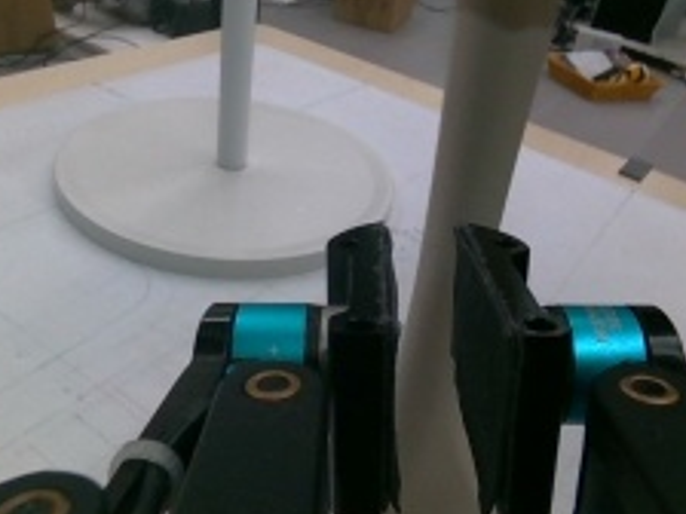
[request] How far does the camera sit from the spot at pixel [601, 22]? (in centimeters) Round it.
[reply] Depth: 341cm.
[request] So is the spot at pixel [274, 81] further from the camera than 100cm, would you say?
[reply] no
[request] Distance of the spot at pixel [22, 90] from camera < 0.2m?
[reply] no
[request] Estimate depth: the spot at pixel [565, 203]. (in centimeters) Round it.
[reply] About 48cm from the camera.
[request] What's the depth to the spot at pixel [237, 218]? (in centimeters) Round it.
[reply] Depth: 37cm.
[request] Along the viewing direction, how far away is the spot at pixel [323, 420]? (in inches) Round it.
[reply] Somewhere near 3in.
